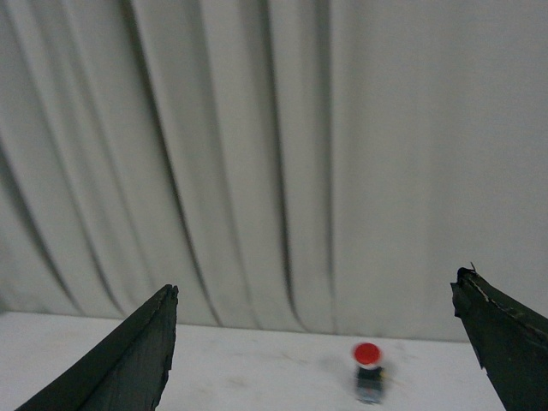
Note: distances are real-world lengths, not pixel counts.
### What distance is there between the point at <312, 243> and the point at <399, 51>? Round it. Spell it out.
Eleven inches.

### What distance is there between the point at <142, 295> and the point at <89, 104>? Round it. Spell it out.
Fifteen inches.

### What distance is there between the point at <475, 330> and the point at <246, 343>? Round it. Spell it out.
Twenty-three inches.

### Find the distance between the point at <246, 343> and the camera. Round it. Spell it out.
Twenty-five inches.

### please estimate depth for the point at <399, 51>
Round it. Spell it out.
Fifteen inches.

